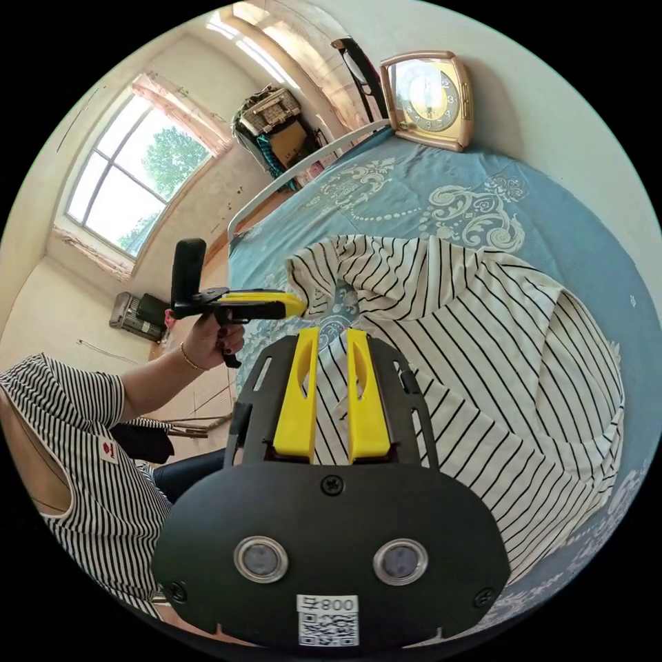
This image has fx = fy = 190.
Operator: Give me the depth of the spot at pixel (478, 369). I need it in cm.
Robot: 20.9
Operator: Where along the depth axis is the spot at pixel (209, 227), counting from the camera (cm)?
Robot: 233.1
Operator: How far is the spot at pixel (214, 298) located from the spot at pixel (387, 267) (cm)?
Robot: 28.4
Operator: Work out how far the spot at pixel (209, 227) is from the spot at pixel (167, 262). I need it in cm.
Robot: 98.0
